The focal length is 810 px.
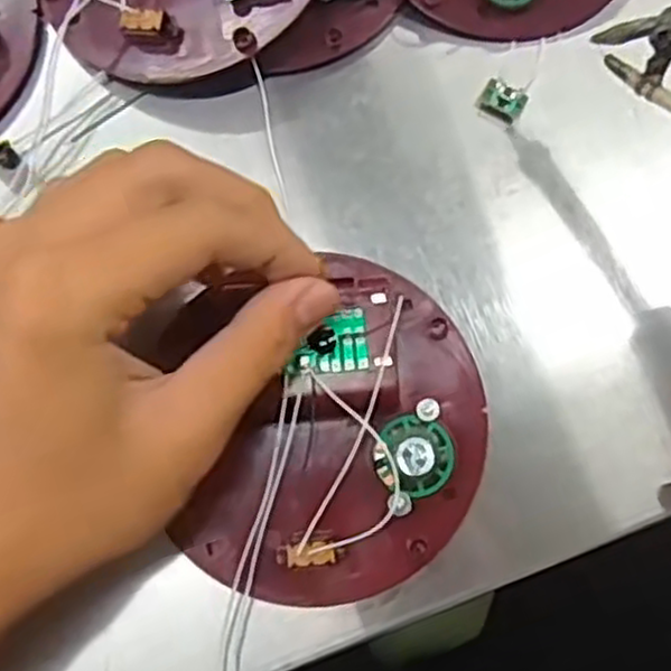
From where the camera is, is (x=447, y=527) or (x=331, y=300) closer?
(x=331, y=300)

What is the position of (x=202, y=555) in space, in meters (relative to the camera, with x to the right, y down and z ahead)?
(-0.046, 0.076, 0.285)

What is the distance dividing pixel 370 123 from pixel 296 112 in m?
0.04

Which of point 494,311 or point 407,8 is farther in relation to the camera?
point 494,311

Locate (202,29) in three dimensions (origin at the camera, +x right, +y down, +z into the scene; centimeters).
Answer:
(-4.9, -11.2, 29.7)

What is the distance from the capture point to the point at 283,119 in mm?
410

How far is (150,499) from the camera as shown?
21.8 cm

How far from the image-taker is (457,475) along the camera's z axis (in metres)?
0.29

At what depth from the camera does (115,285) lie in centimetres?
20.5

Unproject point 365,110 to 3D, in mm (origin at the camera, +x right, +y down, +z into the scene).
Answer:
(15, -114, 409)

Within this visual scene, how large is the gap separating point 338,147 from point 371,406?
187 mm

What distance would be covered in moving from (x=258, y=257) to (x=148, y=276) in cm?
3.3

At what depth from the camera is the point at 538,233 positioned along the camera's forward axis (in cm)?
41.3

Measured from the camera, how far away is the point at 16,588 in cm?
21.2

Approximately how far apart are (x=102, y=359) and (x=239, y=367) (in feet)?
0.14

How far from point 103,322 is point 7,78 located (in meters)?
0.16

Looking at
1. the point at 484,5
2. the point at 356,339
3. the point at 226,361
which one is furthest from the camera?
the point at 484,5

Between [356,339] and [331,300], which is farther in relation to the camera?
[356,339]

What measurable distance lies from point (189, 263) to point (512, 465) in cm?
27.3

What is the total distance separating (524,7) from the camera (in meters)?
0.31

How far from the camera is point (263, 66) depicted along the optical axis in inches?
12.01

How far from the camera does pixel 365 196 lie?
42.9 cm

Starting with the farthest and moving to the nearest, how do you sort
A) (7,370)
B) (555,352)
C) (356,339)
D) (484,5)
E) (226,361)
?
(555,352) → (484,5) → (356,339) → (226,361) → (7,370)
